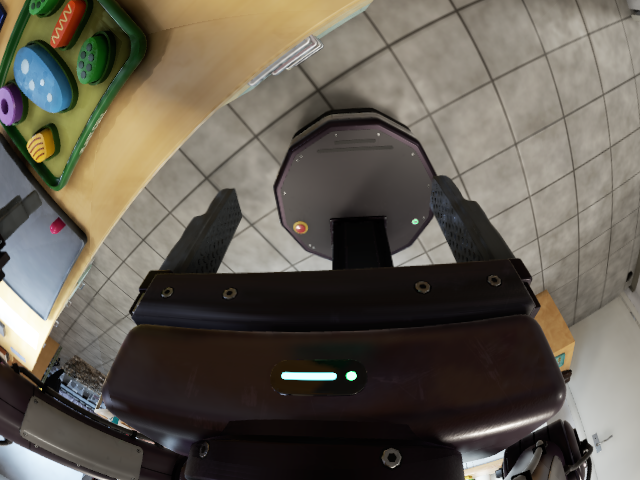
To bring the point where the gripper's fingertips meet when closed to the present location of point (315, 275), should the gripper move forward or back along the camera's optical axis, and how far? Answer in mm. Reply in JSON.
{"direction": "back", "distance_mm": 84}

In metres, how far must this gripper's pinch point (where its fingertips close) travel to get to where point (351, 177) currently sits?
0.695

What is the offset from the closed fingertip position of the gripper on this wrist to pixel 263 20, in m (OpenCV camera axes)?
(-0.054, -0.156, 0.029)

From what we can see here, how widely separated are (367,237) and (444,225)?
70.9cm

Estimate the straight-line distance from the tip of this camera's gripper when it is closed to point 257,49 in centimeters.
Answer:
15.5

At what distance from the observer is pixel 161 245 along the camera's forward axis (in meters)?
1.372

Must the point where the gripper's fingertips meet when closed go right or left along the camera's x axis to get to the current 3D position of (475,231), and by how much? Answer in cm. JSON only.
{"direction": "right", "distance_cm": 5.5}

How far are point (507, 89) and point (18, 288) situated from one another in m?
1.675

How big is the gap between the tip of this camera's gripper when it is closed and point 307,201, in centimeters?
73.5

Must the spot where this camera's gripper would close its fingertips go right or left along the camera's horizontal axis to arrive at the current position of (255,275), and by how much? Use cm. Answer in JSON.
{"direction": "left", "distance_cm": 2.6}

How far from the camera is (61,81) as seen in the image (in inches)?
7.28

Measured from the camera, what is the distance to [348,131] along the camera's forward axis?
0.751 m

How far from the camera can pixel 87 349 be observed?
7.786ft

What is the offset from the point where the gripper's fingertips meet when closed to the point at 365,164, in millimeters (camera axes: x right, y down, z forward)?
(122, -190, 645)

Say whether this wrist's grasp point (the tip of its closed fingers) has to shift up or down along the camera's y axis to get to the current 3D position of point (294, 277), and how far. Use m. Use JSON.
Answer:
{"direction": "down", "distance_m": 0.035}

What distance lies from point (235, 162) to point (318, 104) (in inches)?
15.57

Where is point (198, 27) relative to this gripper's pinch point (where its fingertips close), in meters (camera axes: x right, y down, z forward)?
(-0.113, -0.159, 0.029)

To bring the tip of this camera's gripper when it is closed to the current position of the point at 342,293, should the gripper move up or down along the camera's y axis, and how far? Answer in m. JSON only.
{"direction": "down", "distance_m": 0.038}

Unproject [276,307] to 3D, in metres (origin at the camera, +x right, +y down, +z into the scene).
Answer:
(-0.011, 0.017, 0.070)

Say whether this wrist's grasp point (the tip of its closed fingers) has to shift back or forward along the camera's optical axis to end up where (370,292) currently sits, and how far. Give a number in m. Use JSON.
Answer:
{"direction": "back", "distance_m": 0.091}
